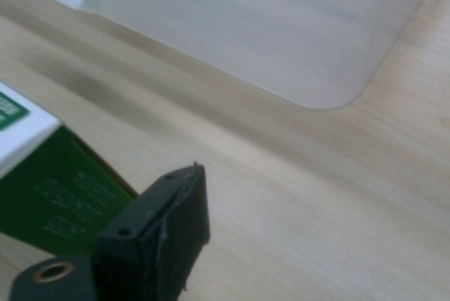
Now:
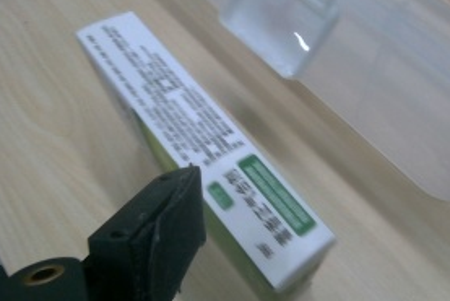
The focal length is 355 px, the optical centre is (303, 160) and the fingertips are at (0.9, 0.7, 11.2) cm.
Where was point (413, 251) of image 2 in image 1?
[298, 171]
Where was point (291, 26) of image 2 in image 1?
out of view
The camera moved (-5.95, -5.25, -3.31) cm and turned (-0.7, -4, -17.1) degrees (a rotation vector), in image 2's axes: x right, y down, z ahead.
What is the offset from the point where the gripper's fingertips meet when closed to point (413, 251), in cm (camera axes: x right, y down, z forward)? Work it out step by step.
Match in image 1: (298, 171)
Lens distortion: small
Corrected for the turn = (298, 171) rotated by (0.7, 4, 17.1) degrees = (320, 168)
Parallax in x = 320 - 413 = -93 px
Pixels from centre = 320 - 303 = 17 px
Depth = (focal length × move right - pixels from centre × move ahead) / parallax = (355 × (-5.95) - 17 × (-3.31)) / (-93) = (-2112.25 - (-56.27)) / (-93) = -2055.98 / (-93) = 22.1 cm
Right of the camera = (x - centre x) × depth / focal length = (413 - 303) × 22.1 / 355 = 6.8 cm
Down from the camera = (y - centre y) × depth / focal length = (251 - 160) × 22.1 / 355 = 5.7 cm
Offset = (right, down, depth) - fingertips = (6.8, 5.7, 22.1) - (0.9, 0.7, 11.2) = (5.9, 5.0, 10.9) cm
Is that point where the fingertips would close? no
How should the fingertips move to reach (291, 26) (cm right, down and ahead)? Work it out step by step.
Match in image 1: out of view, so can't triangulate
Depth ≈ 20.4 cm
Right of the camera = (x - centre x) × depth / focal length = (291 - 303) × 20.4 / 355 = -0.7 cm
Down from the camera = (y - centre y) × depth / focal length = (26 - 160) × 20.4 / 355 = -7.7 cm
Offset = (right, down, depth) - fingertips = (-0.7, -7.7, 20.4) - (0.9, 0.7, 11.2) = (-1.6, -8.4, 9.2) cm
Is that point where the fingertips would close? no
